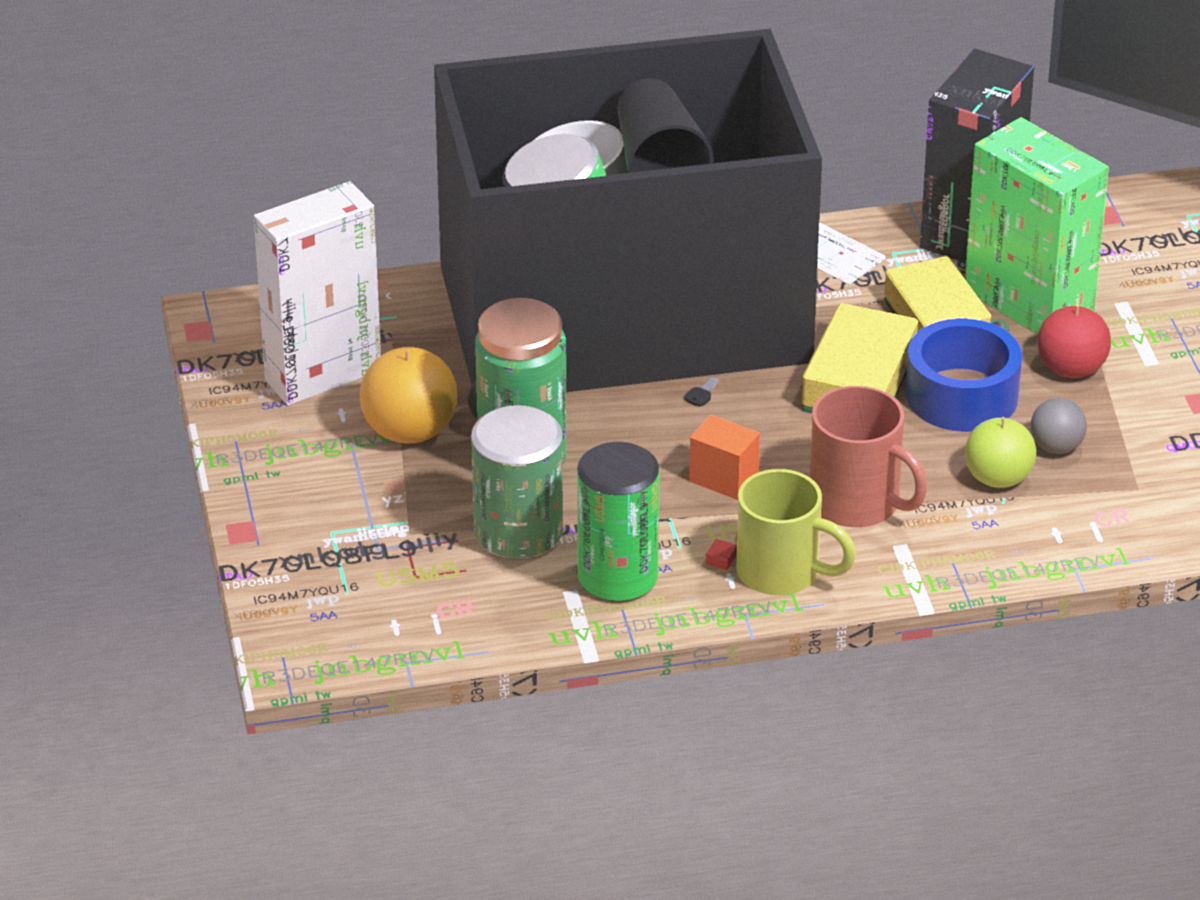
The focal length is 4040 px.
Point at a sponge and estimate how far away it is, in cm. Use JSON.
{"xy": [859, 353], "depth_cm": 349.0}
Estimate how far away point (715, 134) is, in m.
3.60
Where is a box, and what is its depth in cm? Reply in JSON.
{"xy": [955, 135], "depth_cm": 357.6}
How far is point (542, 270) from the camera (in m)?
3.42
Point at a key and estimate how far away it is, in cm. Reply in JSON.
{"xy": [701, 393], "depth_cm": 350.5}
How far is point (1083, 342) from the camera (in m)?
3.49
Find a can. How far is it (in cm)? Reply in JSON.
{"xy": [618, 521], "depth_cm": 324.2}
